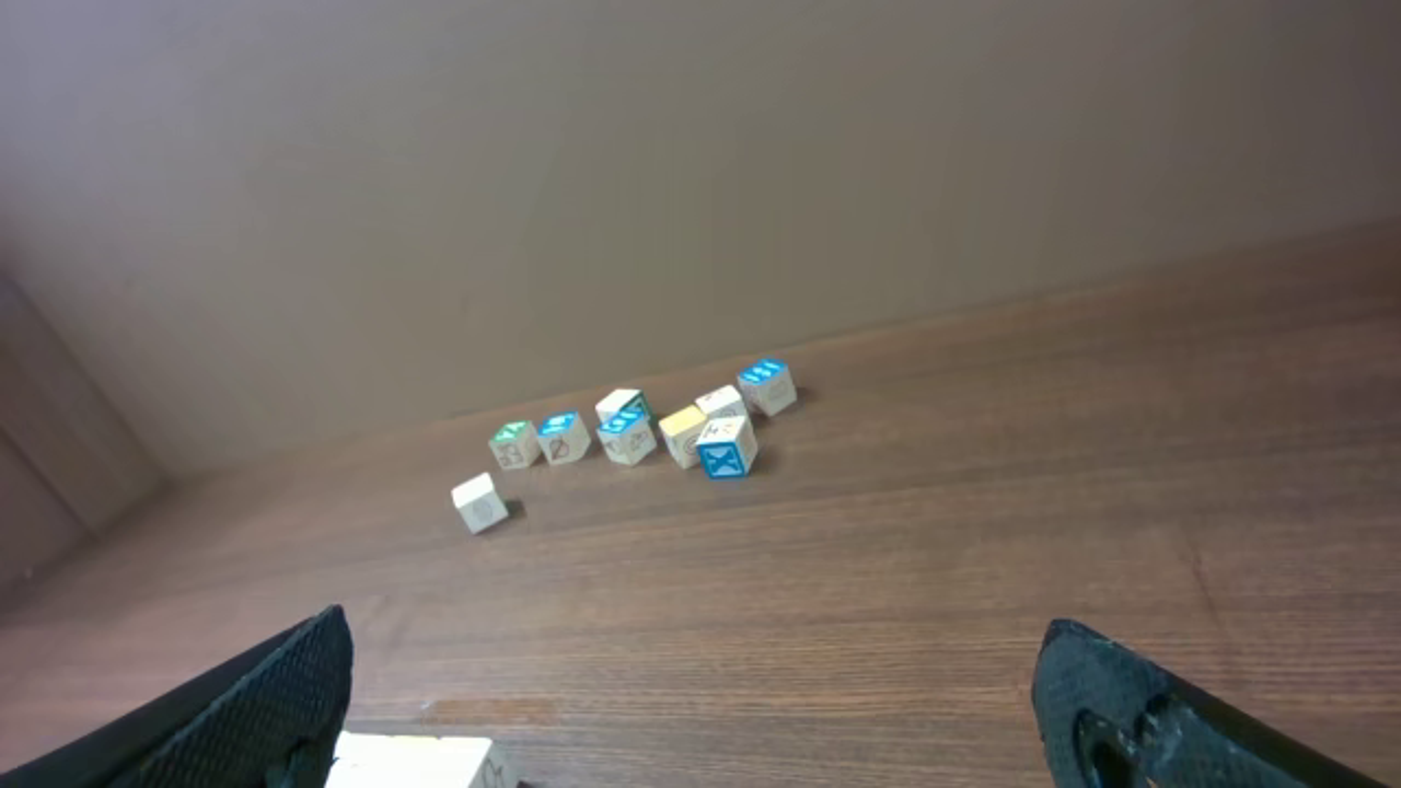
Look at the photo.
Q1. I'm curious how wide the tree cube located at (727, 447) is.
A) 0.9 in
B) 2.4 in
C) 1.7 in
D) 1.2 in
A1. C

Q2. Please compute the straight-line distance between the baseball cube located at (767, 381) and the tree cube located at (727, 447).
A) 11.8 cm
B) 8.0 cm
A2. B

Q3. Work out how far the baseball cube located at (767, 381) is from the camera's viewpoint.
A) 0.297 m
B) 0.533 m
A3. B

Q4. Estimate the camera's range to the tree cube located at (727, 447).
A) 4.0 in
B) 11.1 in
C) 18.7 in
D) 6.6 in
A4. C

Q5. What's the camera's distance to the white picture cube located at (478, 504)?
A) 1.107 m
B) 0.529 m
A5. B

